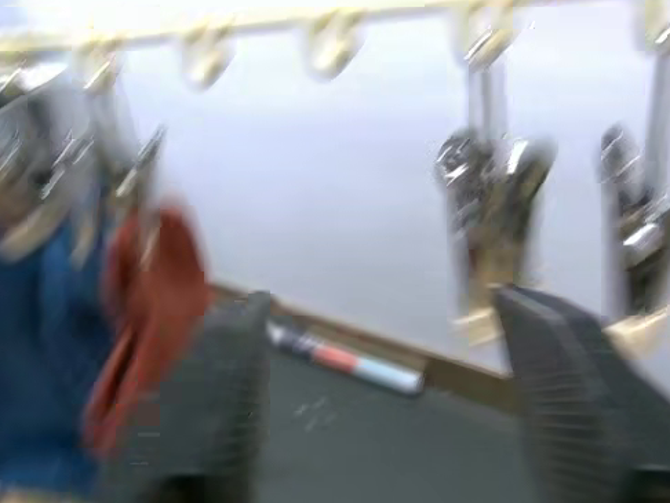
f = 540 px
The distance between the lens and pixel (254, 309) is 86mm.
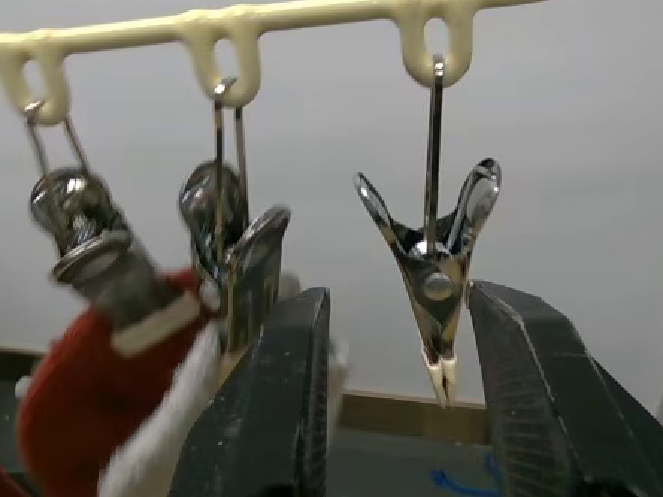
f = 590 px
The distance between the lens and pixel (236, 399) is 72mm.
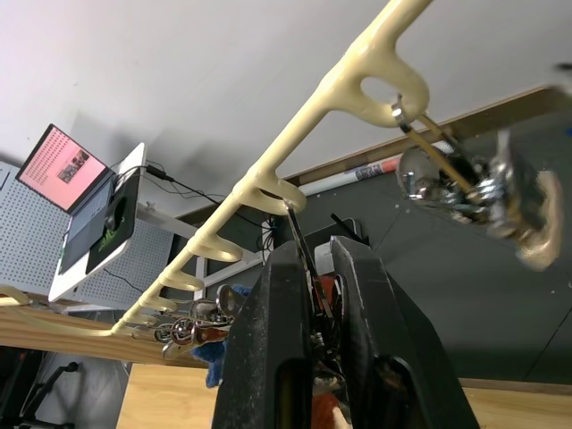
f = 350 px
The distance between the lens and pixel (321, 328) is 78mm.
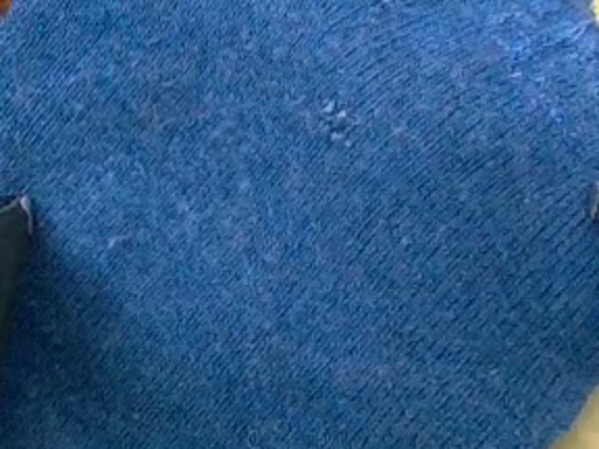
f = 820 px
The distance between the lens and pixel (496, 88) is 107mm.
